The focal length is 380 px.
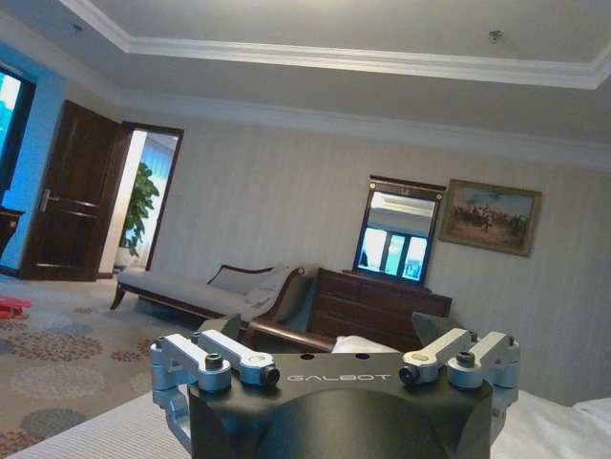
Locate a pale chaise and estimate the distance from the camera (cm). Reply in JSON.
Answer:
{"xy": [206, 292], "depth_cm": 351.2}

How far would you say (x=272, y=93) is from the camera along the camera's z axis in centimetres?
375.9

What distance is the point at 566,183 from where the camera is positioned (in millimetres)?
3338

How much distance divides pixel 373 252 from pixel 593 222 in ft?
6.29

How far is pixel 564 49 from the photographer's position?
93.25 inches

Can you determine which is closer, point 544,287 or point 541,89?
point 541,89

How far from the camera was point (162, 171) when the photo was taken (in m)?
4.51

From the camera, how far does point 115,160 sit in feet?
14.88

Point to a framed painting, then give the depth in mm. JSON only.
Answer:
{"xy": [490, 216], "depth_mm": 3469}

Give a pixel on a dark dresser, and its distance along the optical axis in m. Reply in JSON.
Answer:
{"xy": [382, 306], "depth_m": 3.170}

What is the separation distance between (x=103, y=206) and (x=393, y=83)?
3.59 meters

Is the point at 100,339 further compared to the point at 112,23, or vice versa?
the point at 112,23

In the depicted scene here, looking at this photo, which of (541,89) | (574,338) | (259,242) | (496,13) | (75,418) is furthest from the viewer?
(259,242)

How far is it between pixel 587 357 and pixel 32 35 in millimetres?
5875

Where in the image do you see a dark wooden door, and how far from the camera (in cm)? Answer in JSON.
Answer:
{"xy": [71, 195], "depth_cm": 416.9}

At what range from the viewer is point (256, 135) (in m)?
4.18

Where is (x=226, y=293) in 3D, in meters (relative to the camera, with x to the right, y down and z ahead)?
(-0.774, 0.574, 3.660)

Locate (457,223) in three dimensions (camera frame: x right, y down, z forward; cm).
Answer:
(142.7, -10.0, 353.7)

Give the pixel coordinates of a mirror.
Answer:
[400,230]

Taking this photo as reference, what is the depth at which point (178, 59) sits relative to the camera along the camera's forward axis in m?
3.45

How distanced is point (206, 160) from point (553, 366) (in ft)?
13.06

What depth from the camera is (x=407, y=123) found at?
12.284 feet
